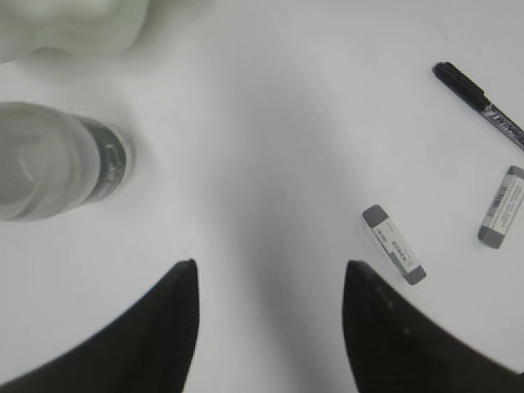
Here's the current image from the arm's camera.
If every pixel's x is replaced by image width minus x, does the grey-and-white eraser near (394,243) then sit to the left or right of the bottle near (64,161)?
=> left
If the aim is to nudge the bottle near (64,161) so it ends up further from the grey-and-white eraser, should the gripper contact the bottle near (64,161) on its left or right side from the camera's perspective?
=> right
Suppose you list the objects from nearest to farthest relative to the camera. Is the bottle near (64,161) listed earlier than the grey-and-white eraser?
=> yes
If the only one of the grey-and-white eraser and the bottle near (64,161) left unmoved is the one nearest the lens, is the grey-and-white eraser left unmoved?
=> no
